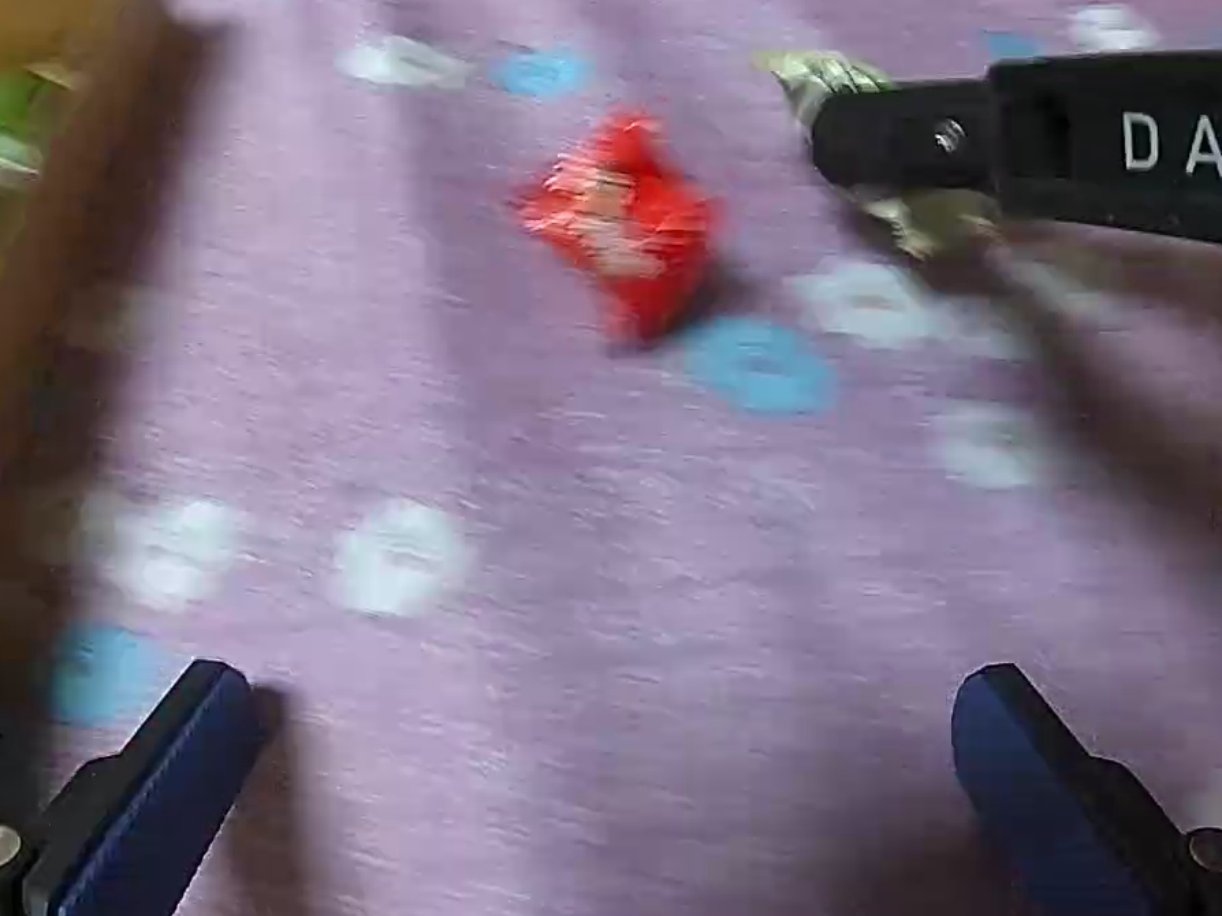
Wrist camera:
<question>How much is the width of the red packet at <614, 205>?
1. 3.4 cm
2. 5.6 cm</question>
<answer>1. 3.4 cm</answer>
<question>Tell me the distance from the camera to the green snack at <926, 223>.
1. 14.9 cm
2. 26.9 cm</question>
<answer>1. 14.9 cm</answer>
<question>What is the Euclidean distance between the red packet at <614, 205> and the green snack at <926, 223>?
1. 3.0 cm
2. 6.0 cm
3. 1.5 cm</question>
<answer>2. 6.0 cm</answer>
